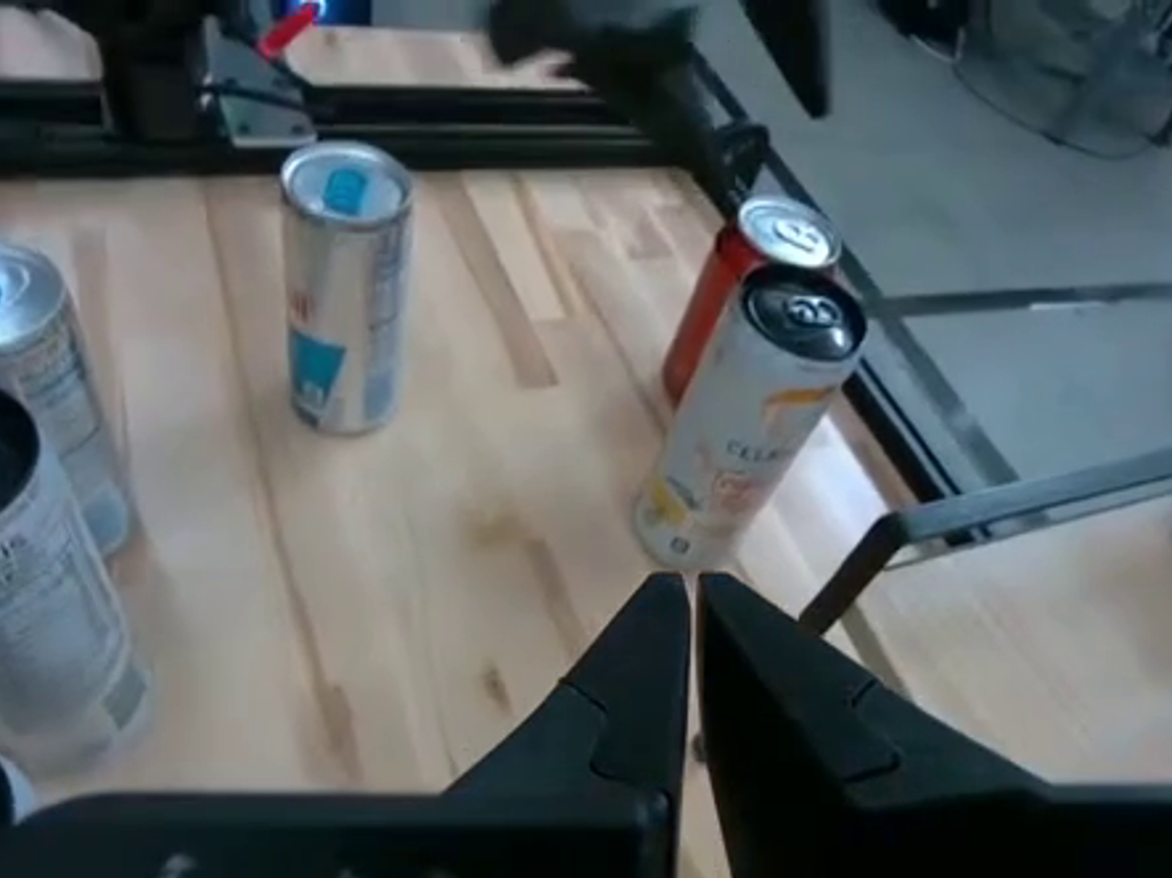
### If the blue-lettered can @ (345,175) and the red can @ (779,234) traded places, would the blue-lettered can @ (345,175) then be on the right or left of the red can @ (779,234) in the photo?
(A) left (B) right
(B)

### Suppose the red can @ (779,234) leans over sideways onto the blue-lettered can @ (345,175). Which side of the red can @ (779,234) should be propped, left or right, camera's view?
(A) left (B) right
(A)

